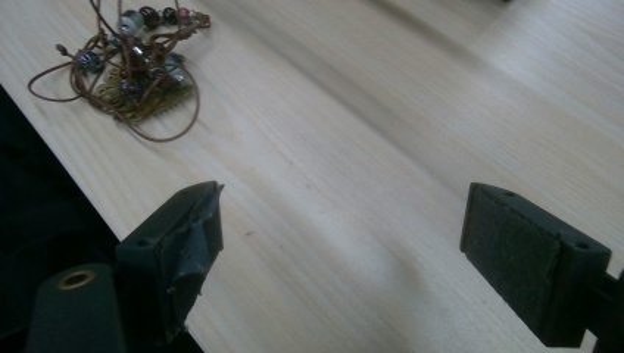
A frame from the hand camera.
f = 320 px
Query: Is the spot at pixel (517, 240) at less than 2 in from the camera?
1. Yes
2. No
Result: 2
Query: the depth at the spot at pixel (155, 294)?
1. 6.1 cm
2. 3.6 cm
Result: 1
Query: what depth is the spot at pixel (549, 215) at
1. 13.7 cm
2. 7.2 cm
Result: 2
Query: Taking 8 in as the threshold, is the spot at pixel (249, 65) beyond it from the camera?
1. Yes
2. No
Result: 2
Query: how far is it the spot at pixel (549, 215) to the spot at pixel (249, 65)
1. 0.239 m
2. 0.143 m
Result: 2
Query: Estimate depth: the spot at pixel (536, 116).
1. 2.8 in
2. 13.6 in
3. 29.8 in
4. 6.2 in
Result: 4
